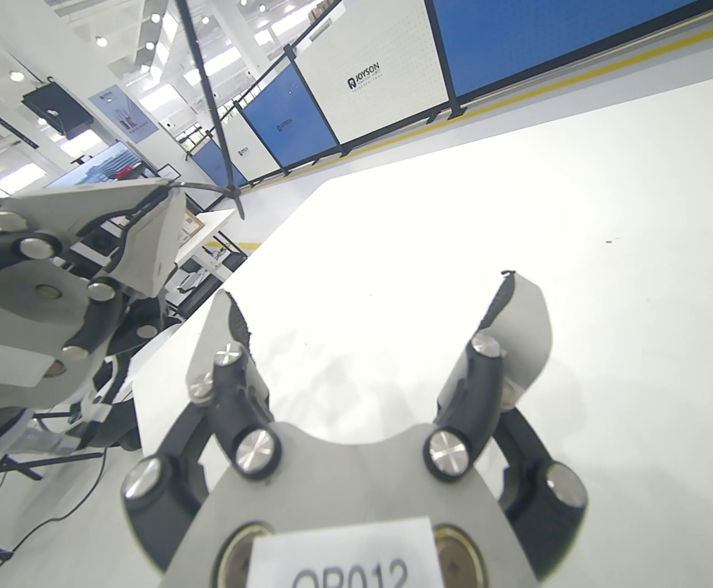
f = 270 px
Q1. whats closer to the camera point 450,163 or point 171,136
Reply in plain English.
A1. Point 450,163, it seems.

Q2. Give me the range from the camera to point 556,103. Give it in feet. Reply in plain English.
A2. It's about 4.7 ft away.

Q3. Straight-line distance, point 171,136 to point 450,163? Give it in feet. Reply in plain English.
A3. I'd say 17.8 ft.

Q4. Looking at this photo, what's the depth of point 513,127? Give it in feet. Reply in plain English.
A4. 4.9 ft from the camera.

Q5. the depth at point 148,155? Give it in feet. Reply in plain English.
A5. Looks like 13.0 ft.

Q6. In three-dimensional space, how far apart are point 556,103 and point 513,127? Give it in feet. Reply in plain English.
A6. Around 0.8 ft, point to point.

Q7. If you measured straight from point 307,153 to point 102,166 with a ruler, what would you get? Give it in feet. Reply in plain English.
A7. Approximately 10.0 ft.

